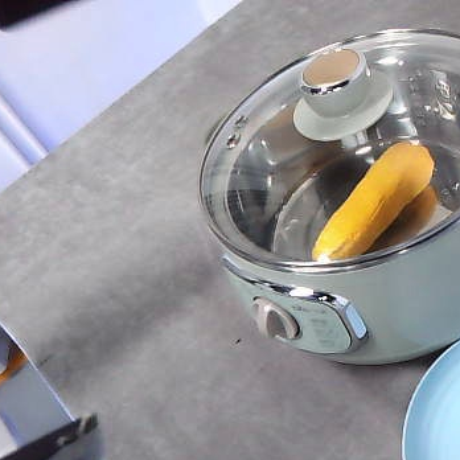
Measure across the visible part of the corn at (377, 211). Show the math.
True span ≈ 4.1 cm
Edge pixels: (354, 188), (391, 224)
Apparent span = √((391 − 354)² + (224 − 188)²) = 52 px
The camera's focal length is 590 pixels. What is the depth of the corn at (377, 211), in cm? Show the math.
Distance = focal length × true span / apparent span = 590 × 4.1 / 52 = 46.5 cm
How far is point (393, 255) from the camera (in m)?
0.359
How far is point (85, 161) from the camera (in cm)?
78.4
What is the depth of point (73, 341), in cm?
59.7
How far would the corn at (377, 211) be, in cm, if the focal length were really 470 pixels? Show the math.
Distance = focal length × true span / apparent span = 470 × 4.1 / 52 = 37.1 cm
